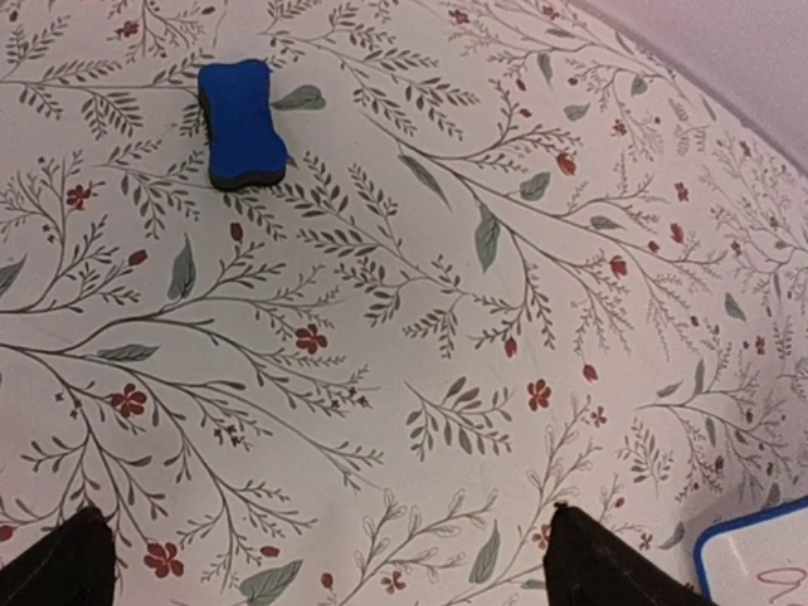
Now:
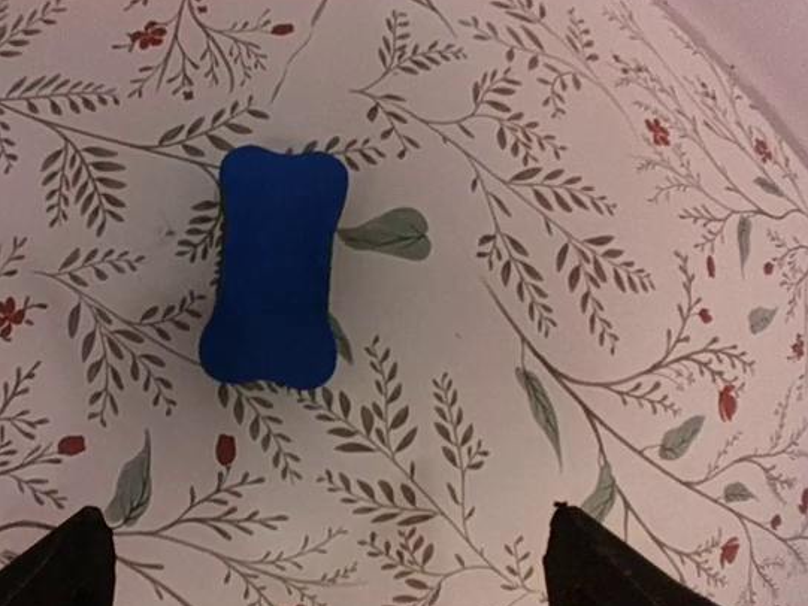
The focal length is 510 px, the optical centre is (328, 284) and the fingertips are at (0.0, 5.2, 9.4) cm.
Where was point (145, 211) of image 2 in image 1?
[155, 117]
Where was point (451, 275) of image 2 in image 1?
[342, 113]
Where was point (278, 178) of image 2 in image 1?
[231, 76]
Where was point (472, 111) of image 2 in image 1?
[331, 29]
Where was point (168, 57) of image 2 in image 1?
[144, 38]
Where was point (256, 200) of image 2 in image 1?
[223, 89]
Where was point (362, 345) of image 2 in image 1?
[301, 158]
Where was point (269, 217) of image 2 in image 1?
[232, 93]
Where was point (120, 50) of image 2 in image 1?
[112, 40]
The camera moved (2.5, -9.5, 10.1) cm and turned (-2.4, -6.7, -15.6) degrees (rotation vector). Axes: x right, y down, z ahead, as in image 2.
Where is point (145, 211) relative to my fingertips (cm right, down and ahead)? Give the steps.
In image 1: (155, 117)
Lens distortion: too large to triangulate
Estimated depth ≈ 15.9 cm
Right of the camera ≈ -6.0 cm
Down from the camera ≈ -2.4 cm
Offset = (right, down, depth) − fingertips = (-6.0, -2.4, 15.9) − (0.0, 5.2, 9.4) = (-6.0, -7.6, 6.5) cm
Between the fingers? no
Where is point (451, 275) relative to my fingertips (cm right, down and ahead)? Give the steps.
In image 1: (342, 113)
Lens distortion: small
Without the rotation = (342, 113) rotated by (2.4, 6.7, 15.6) degrees = (452, 105)
Parallax in y = 105 − 275 = -170 px
Pixels from centre = 105 − 284 = -179 px
Depth = (focal length × move down − pixels from centre × move ahead) / parallax = (510 × (-9.5) − (-179) × 10.1) / (-170) = (-4845 − (-1807.9)) / (-170) = -3037.1 / (-170) = 17.9 cm
Right of the camera = (x − centre x) × depth / focal length = (451 − 328) × 17.9 / 510 = 4.3 cm
Down from the camera = (y − centre y) × depth / focal length = (275 − 284) × 17.9 / 510 = -0.3 cm
Offset = (right, down, depth) − fingertips = (4.3, -0.3, 17.9) − (0.0, 5.2, 9.4) = (4.3, -5.5, 8.5) cm
Between the fingers? no
